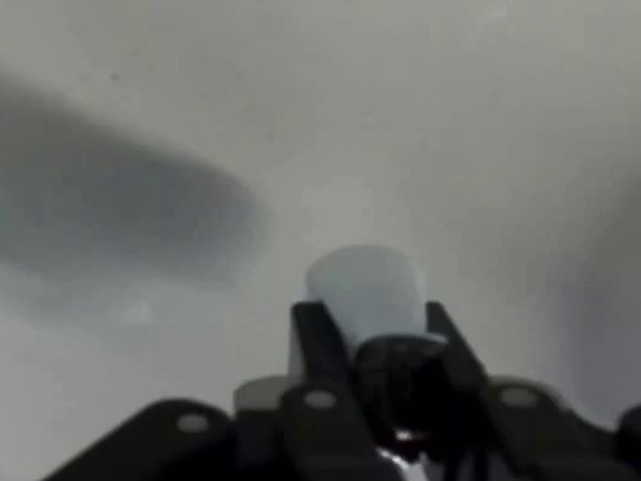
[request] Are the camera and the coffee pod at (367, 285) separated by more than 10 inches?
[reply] Nope
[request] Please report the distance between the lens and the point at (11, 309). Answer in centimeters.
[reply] 19.7 centimeters
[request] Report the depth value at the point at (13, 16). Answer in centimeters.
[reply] 15.6 centimeters
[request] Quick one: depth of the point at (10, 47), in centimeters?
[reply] 15.9 centimeters
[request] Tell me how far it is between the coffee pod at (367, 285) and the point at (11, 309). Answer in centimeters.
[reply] 8.8 centimeters
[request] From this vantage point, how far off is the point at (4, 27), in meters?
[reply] 0.157 meters
